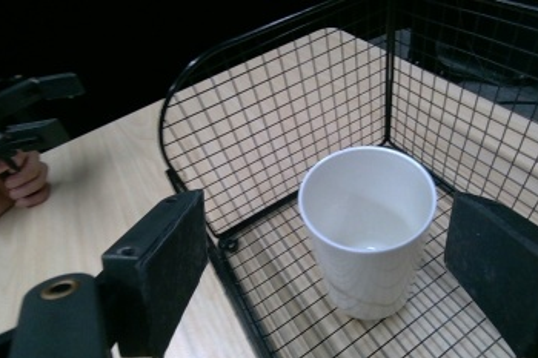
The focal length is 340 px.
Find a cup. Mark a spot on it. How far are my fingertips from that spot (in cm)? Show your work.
Where the fingertips would meet: at (319, 203), depth ≈ 11.2 cm
Cup: at (368, 223), depth ≈ 25.0 cm
Forward = object depth − fingertip depth = 25.0 − 11.2 = 13.8 cm
Right of the fingertips ≈ 4.7 cm
Down from the fingertips ≈ 2.3 cm
Total distance = √(forward² + right² + down²) = √(13.8² + 4.7² + 2.3²) = 14.8 cm
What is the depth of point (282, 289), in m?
0.269
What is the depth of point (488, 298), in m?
0.081
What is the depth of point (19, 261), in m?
0.337
